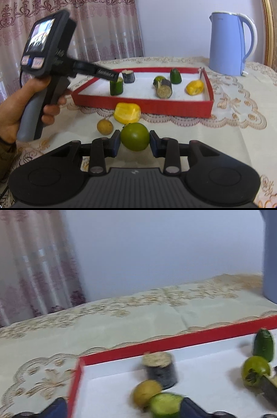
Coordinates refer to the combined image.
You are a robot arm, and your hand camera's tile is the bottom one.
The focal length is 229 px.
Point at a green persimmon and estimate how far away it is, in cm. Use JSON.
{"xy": [255, 371], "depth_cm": 20.3}
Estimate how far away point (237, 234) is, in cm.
89.3
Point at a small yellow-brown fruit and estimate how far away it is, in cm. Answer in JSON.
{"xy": [146, 393], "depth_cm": 21.7}
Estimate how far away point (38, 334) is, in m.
0.470
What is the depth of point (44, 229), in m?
1.050
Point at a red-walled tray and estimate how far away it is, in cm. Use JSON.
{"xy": [114, 354], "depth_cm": 28.9}
